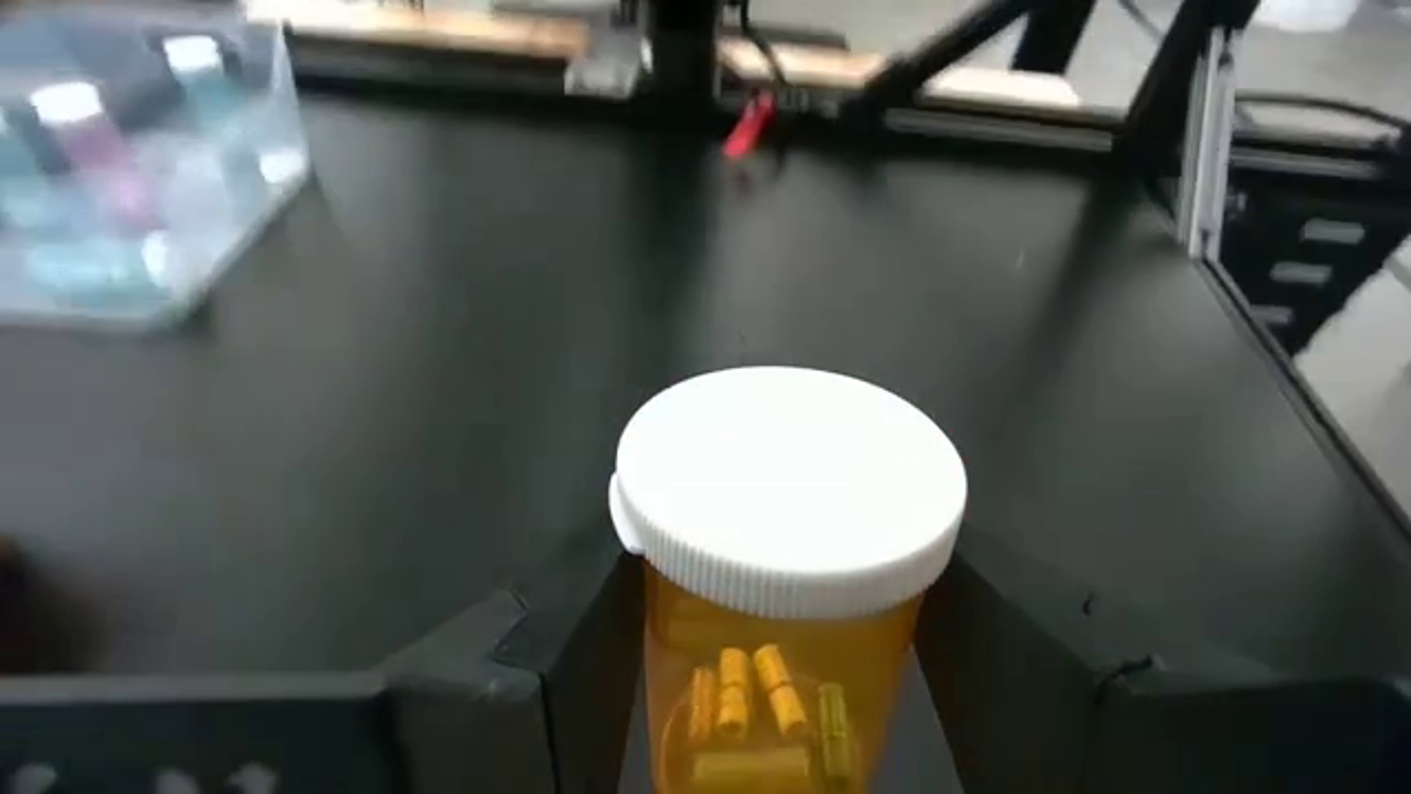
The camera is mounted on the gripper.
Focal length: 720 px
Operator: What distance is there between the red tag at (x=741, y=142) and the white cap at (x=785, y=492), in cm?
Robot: 48.4 cm
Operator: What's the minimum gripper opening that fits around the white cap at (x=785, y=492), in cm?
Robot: 4.1 cm
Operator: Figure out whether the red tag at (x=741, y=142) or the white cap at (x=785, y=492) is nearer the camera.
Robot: the white cap
